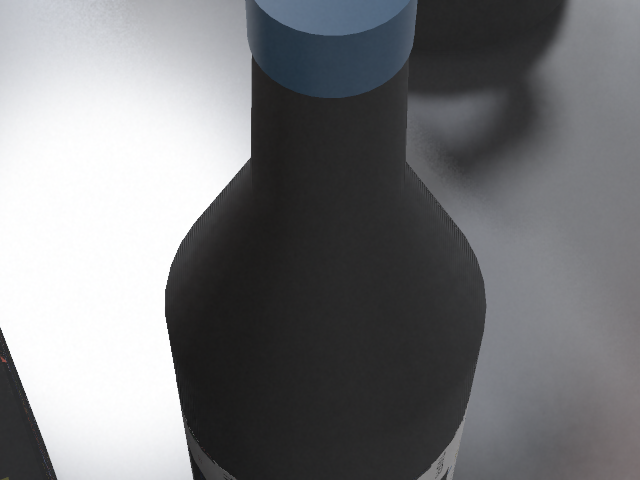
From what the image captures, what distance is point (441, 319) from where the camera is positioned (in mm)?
324

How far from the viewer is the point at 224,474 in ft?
1.200

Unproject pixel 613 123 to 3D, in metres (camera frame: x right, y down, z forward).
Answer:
(0.120, -0.048, 0.604)

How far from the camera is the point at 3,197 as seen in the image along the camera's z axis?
22.96 inches

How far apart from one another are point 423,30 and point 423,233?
30.9 cm

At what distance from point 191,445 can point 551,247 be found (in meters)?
0.234

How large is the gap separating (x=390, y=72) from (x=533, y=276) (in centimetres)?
32.0

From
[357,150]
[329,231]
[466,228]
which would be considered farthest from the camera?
[466,228]

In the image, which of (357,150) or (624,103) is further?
(624,103)

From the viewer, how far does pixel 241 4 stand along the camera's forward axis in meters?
0.636

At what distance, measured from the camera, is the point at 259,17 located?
247mm

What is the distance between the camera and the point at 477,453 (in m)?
0.528

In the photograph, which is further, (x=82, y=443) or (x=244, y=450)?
(x=82, y=443)

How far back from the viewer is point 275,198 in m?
0.290

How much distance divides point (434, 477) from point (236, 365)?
79 mm

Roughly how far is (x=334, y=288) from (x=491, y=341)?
0.258m

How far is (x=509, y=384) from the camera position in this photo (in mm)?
542

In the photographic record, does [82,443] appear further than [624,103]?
No

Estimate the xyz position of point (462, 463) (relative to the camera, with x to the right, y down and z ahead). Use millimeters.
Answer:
(51, 80, 525)

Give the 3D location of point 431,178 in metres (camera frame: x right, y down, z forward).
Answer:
(0.045, -0.025, 0.589)

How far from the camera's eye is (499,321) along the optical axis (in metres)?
0.556

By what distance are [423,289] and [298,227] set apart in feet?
0.121

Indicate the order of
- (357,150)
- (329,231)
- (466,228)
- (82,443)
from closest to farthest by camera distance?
(357,150) → (329,231) → (82,443) → (466,228)
